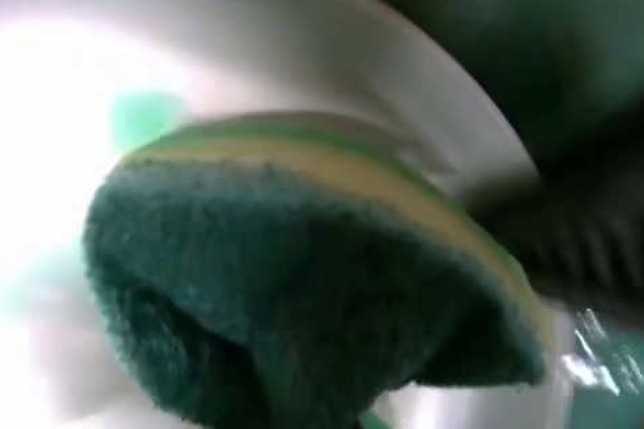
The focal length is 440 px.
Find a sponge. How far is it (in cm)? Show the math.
Position in the image: (304, 287)
Edges: (247, 117), (361, 411)
Size in pixels = sqrt((361 - 247)**2 + (411 - 117)**2) = 315 px
Real size ~ 5.4 cm
Depth = focal length * real size / size in pixels = 440 * 5.4 / 315 = 7.5 cm
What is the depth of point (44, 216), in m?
0.08
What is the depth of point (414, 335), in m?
0.08
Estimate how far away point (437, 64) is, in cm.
7.7
